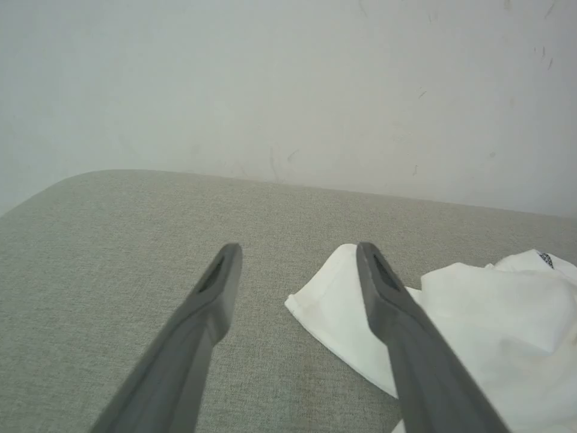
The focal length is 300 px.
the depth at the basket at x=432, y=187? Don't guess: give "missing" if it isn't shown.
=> missing
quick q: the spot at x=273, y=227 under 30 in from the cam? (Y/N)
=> Y
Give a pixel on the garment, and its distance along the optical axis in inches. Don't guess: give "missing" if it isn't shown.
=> x=528, y=325, 5.8 in
